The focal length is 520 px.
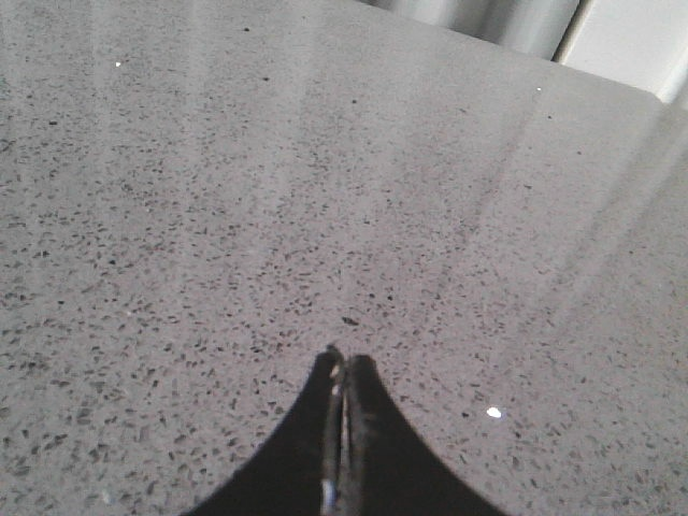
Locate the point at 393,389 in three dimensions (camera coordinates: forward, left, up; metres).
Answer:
(0.174, -0.015, -0.047)

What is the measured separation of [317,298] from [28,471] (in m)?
0.103

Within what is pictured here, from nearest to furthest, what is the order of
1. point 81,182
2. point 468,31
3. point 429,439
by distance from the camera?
point 429,439 → point 81,182 → point 468,31

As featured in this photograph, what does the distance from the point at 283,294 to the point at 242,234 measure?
0.036 meters

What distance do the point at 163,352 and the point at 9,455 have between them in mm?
46

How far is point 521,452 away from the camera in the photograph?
16.7 cm

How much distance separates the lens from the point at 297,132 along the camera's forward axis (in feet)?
0.988

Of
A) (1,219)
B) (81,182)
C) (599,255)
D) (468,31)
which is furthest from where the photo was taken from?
(468,31)

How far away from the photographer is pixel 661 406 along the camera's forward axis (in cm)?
20.1

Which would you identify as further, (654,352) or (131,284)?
(654,352)

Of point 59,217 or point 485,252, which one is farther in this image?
point 485,252

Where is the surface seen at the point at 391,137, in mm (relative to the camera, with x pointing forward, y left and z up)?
(332, -28, 69)

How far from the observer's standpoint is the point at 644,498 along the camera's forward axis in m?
0.166

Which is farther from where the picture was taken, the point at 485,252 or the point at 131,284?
the point at 485,252

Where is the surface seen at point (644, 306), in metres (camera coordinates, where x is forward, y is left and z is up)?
(0.252, -0.140, -0.029)

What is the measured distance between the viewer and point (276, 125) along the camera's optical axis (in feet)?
0.991

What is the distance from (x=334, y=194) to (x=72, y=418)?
154 millimetres

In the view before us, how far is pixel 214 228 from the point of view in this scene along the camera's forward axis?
0.702 feet

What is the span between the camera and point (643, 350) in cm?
22.5

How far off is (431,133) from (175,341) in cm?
23.9

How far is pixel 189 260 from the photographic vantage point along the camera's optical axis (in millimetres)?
197

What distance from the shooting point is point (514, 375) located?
0.634 feet

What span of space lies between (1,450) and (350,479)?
0.094 m
